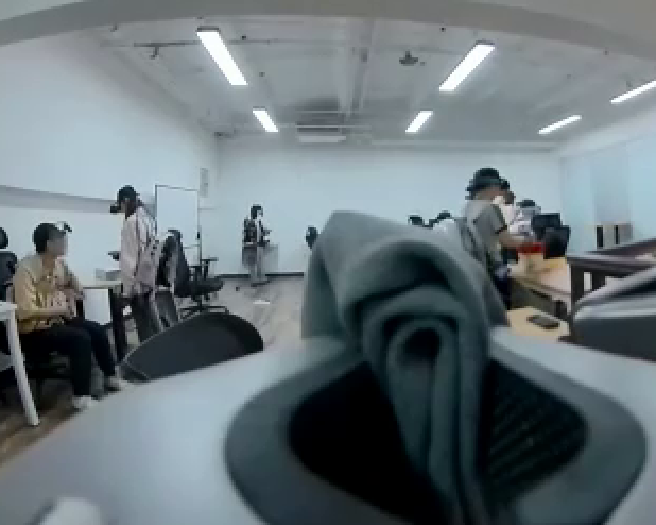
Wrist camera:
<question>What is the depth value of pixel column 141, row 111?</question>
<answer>Roughly 4.017 metres from the viewpoint.</answer>
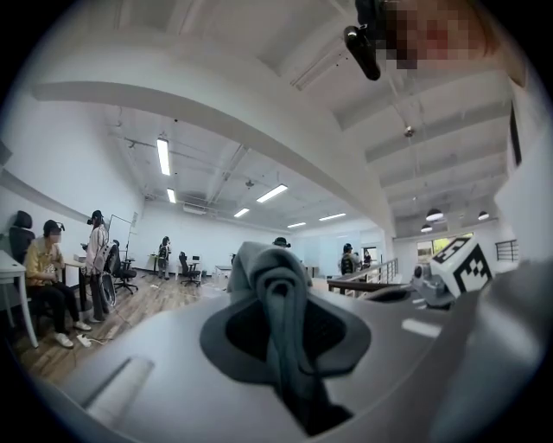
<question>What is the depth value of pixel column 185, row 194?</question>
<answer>Roughly 4.831 metres from the viewpoint.</answer>
